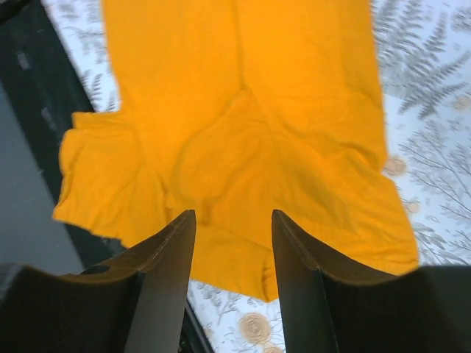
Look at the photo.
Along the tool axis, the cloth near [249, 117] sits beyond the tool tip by 0.18 m.
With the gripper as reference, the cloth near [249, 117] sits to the right.
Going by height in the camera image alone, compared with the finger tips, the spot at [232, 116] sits higher.
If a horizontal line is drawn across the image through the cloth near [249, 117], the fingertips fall below it.
